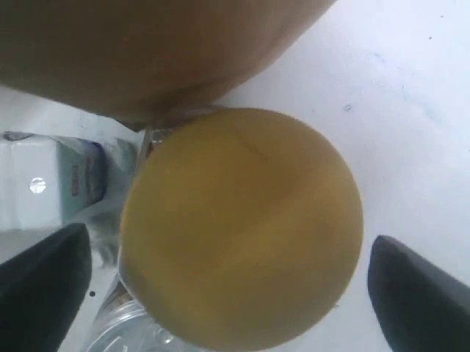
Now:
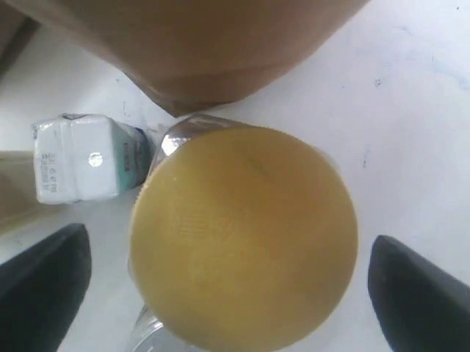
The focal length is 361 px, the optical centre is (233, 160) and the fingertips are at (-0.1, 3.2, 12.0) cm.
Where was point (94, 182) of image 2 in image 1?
[34, 211]
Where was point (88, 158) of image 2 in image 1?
[29, 183]
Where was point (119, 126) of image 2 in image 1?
[68, 147]
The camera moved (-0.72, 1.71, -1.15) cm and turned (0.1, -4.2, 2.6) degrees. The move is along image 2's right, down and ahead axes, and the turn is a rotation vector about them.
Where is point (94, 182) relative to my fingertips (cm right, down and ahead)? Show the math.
In image 1: (34, 211)
Lens distortion: small
Without the rotation = (34, 211) rotated by (-0.1, 4.2, -2.6) degrees = (70, 218)
Shift in y = 218 − 182 = 36 px
Pixels from centre = 218 − 160 = 58 px
Depth = (focal length × move down − pixels from centre × move ahead) / shift = (361 × 1.71 − 58 × (-1.15)) / 36 = (617.31 − (-66.7)) / 36 = 684.01 / 36 = 19.0 cm
Right of the camera = (x − centre x) × depth / focal length = (94 − 233) × 19.0 / 361 = -7.3 cm
Down from the camera = (y − centre y) × depth / focal length = (182 − 160) × 19.0 / 361 = 1.2 cm
Offset = (right, down, depth) − fingertips = (-7.3, 1.2, 19.0) − (-0.1, 3.2, 12.0) = (-7.2, -2.0, 7.0) cm
Is that point where the fingertips would close? no
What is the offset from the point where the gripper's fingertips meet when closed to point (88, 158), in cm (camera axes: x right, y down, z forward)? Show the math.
In image 1: (29, 183)
Lens distortion: small
Without the rotation = (29, 183) rotated by (-0.1, 4.2, -2.6) degrees = (64, 191)
Shift in y = 191 − 158 = 33 px
Pixels from centre = 191 − 160 = 31 px
Depth = (focal length × move down − pixels from centre × move ahead) / shift = (361 × 1.71 − 31 × (-1.15)) / 33 = (617.31 − (-35.65)) / 33 = 652.96 / 33 = 19.8 cm
Right of the camera = (x − centre x) × depth / focal length = (88 − 233) × 19.8 / 361 = -8.0 cm
Down from the camera = (y − centre y) × depth / focal length = (158 − 160) × 19.8 / 361 = -0.1 cm
Offset = (right, down, depth) − fingertips = (-8.0, -0.1, 19.8) − (-0.1, 3.2, 12.0) = (-7.9, -3.3, 7.8) cm
Is that point where the fingertips would close? no
